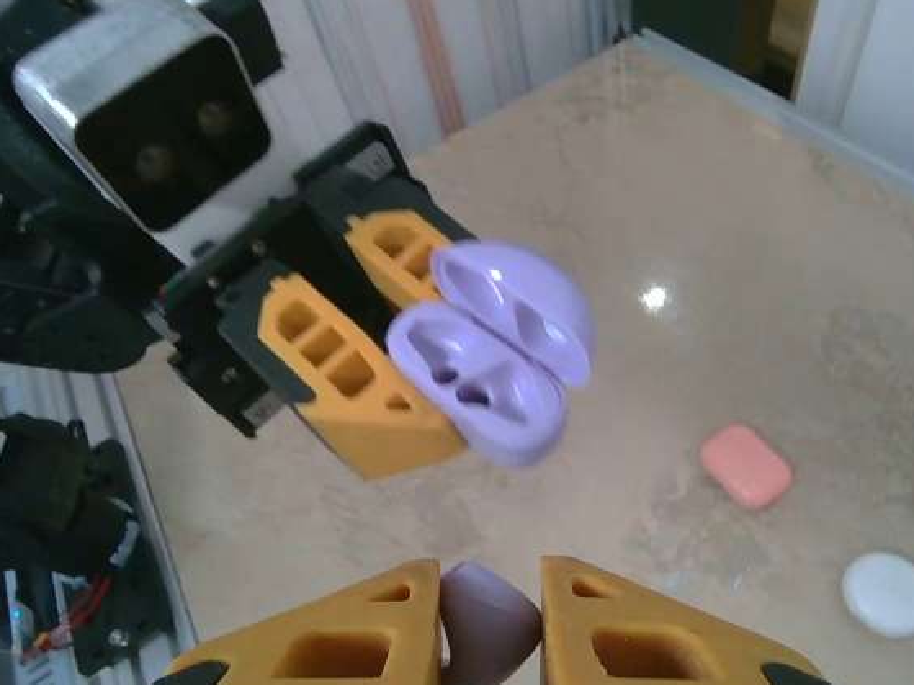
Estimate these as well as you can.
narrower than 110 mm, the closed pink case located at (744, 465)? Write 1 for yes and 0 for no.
1

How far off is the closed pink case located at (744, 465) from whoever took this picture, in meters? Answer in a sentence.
The closed pink case located at (744, 465) sits 0.451 m from the camera.

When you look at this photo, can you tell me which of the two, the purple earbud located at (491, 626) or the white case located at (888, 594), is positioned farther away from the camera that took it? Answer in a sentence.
As for the purple earbud located at (491, 626) and the white case located at (888, 594), the farther away is the white case.

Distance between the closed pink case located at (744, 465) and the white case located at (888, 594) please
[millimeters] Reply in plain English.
Straight-line distance, the closed pink case located at (744, 465) to the white case located at (888, 594): 112 mm.

